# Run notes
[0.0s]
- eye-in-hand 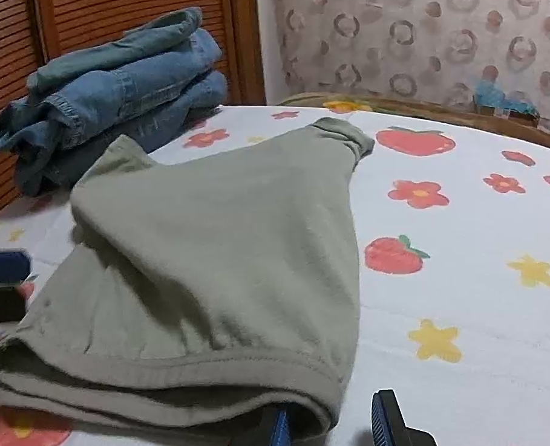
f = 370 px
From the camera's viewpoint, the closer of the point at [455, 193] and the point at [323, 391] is the point at [323, 391].
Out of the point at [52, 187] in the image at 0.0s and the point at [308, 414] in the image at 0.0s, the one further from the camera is the point at [52, 187] in the image at 0.0s.
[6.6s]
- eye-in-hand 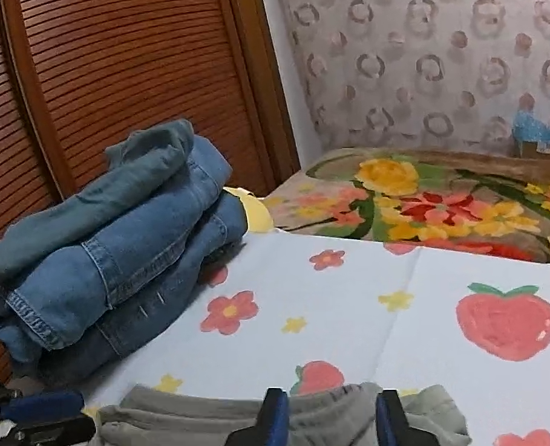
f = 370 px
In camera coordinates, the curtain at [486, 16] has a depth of 146.1 cm.
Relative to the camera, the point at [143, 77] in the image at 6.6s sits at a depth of 93.3 cm.
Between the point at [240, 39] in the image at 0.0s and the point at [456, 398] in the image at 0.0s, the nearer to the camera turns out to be the point at [456, 398] in the image at 0.0s.
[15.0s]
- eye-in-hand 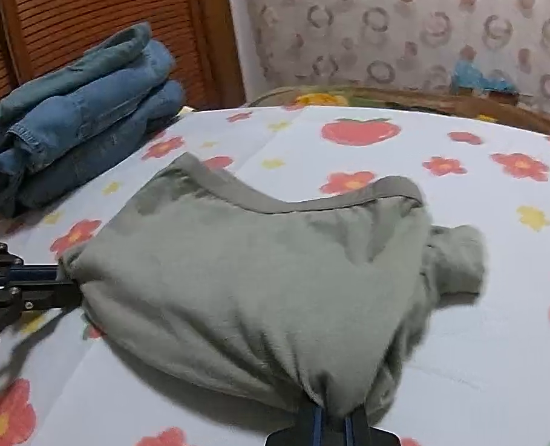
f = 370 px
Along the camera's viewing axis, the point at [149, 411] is 17.8 cm out.
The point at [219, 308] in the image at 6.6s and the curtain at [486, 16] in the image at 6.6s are 189.6 cm apart.
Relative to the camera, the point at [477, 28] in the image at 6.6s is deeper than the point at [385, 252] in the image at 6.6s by 114.2 cm.
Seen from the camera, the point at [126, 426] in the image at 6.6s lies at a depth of 20.7 cm.
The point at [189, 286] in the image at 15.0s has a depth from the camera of 18.7 cm.
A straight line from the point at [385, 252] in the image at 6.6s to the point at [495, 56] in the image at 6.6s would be 173.6 cm long.
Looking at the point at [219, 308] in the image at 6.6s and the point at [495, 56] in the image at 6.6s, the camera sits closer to the point at [219, 308] in the image at 6.6s.
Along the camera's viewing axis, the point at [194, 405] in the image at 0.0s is 12.6 cm out.
